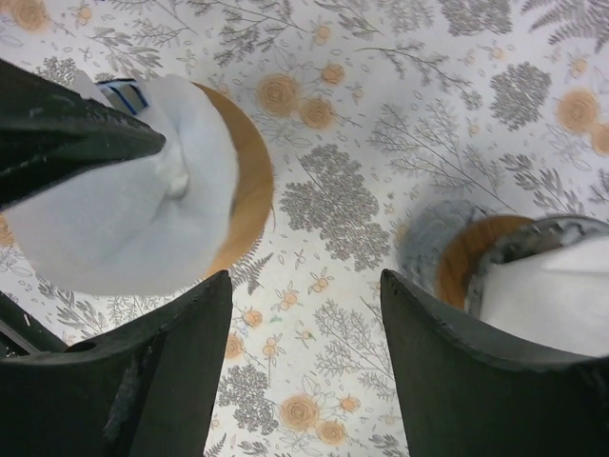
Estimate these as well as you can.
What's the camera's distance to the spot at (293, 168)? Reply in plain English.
I'd say 36.2 cm.
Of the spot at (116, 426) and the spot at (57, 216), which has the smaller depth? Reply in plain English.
The nearer one is the spot at (116, 426).
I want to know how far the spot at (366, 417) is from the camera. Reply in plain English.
Maybe 39.9 cm.
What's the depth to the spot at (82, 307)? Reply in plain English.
38.1 cm or so.
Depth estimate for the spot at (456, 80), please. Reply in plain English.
Somewhere near 35.1 cm.
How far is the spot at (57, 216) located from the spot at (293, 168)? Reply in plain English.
Best guess: 23.0 cm.
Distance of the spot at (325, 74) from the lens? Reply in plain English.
Looks like 35.0 cm.
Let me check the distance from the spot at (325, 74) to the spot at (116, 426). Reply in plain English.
Looks like 34.3 cm.
